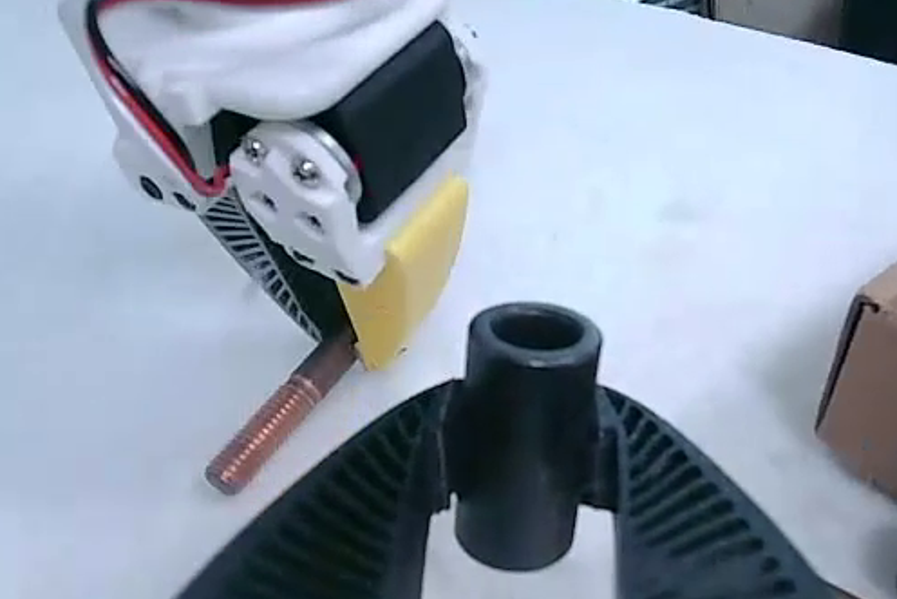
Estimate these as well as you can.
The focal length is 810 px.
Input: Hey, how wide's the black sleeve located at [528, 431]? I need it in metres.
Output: Probably around 0.023 metres.
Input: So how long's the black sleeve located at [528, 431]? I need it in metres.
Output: Roughly 0.042 metres at its longest.
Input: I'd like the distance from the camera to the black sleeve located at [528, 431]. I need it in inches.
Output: Estimated at 4.6 inches.
